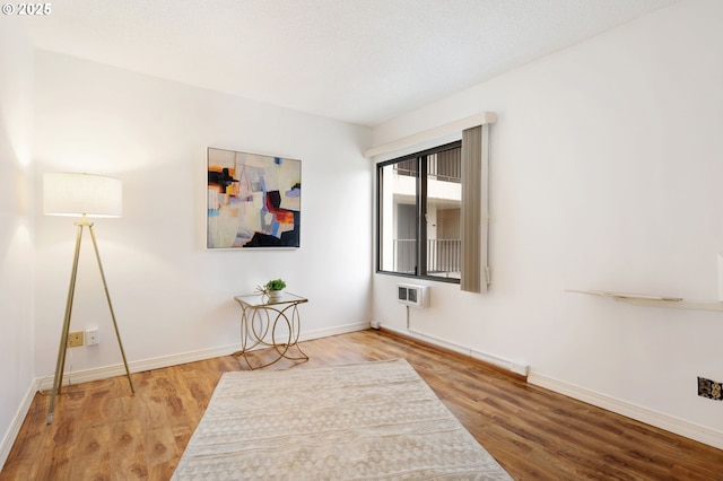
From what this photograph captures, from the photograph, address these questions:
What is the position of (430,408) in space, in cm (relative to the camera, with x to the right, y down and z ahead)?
(48, 115, 247)

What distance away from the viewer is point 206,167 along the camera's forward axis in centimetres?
346

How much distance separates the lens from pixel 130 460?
1917mm

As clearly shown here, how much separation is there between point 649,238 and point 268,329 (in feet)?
11.1

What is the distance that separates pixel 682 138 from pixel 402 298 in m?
2.76

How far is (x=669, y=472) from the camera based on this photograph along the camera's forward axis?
183cm

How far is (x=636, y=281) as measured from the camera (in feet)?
7.90

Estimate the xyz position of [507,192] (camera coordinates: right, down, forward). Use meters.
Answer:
(1.28, -0.42, 3.16)

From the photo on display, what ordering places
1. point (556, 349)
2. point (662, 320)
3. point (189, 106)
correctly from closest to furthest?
point (662, 320)
point (556, 349)
point (189, 106)

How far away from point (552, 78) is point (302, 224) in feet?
9.04

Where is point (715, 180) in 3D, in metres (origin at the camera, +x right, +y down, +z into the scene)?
(2.05, -0.35, 2.09)

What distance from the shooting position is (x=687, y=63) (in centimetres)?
219

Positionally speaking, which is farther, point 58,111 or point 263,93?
point 263,93

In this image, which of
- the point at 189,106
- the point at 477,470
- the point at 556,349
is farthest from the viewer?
the point at 189,106

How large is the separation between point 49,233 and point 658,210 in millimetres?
4357

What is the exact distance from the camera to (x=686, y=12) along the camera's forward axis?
219cm

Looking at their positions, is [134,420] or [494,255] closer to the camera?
[134,420]

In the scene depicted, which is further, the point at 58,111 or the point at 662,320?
the point at 58,111

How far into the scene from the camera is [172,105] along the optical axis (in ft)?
10.9

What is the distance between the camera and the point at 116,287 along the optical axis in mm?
3074

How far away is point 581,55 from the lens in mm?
2680

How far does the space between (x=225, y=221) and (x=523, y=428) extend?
3008 millimetres

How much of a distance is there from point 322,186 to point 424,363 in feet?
7.39
